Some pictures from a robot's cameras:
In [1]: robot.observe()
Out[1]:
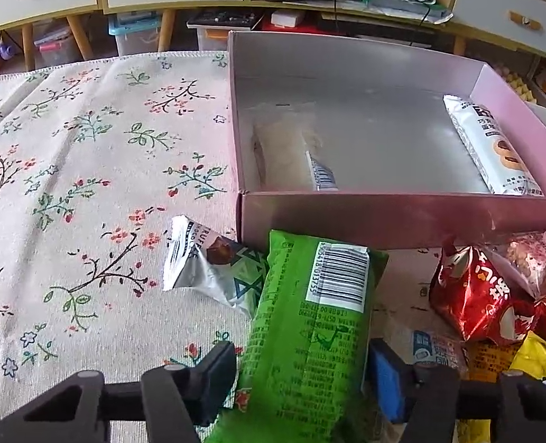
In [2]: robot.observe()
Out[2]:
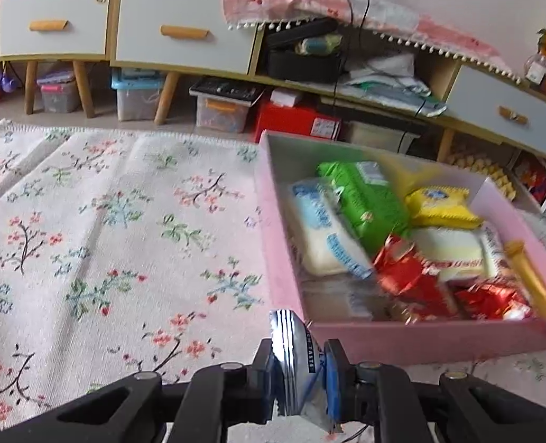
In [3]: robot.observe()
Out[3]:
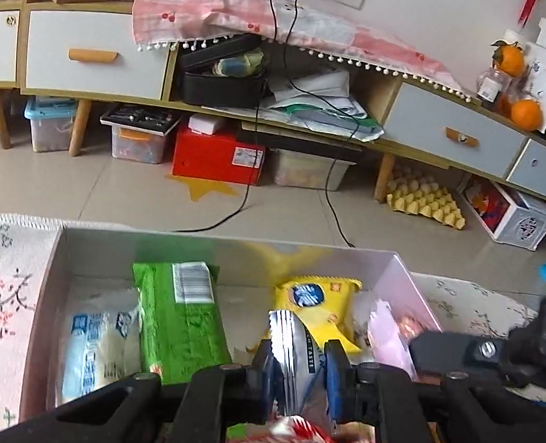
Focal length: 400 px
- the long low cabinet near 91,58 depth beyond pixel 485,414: 70 cm.
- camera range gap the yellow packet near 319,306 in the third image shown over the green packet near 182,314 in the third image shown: 4 cm.
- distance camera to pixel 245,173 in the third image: 100 cm.
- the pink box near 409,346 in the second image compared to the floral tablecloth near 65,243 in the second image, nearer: The pink box.
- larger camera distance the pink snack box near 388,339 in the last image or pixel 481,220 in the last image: Pixel 481,220 in the last image.
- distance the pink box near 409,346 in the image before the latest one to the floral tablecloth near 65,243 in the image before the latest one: 23 cm.
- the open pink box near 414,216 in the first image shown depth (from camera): 19 cm.
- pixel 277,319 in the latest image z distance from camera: 15 cm.
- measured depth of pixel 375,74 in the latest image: 97 cm.
